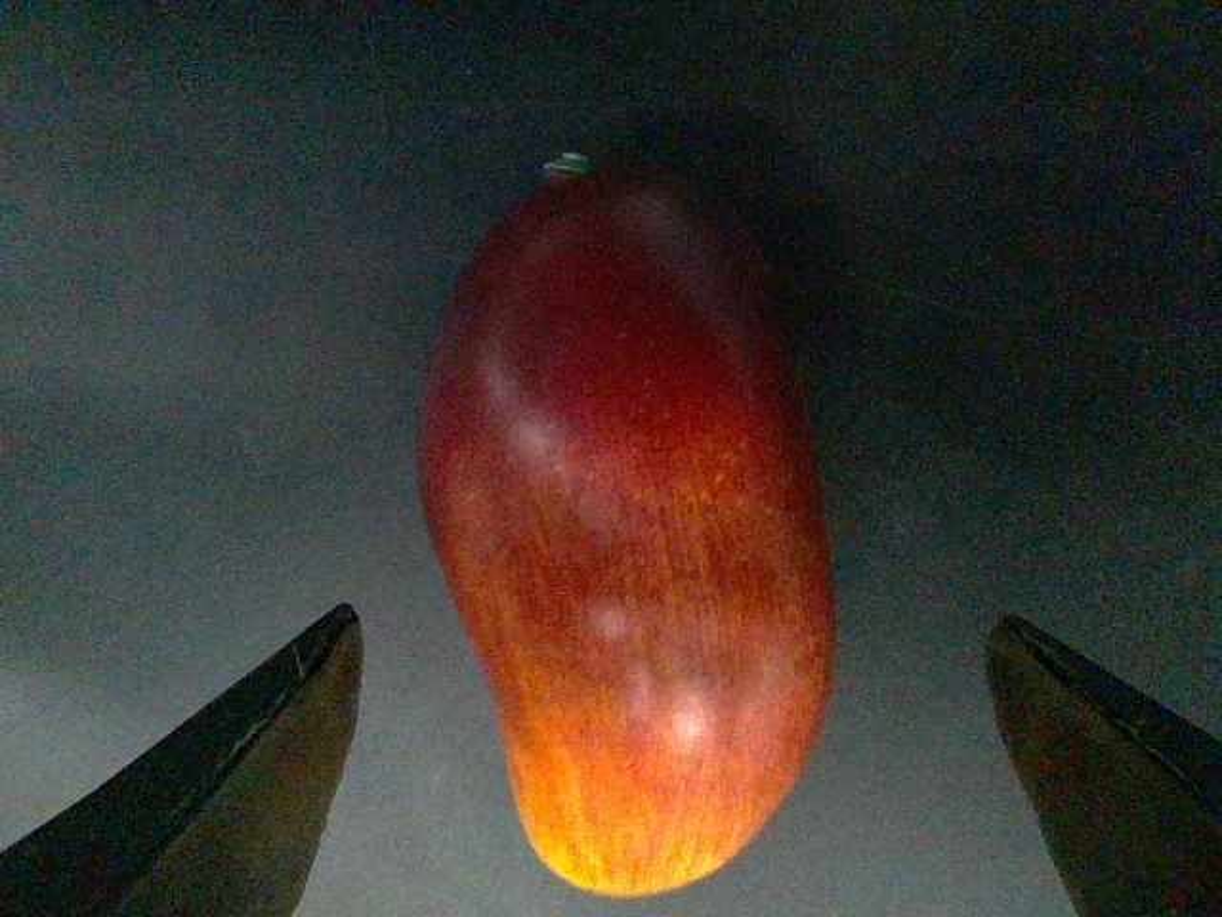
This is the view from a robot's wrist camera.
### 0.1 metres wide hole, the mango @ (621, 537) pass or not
Yes.

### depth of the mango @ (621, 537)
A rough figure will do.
4 inches.

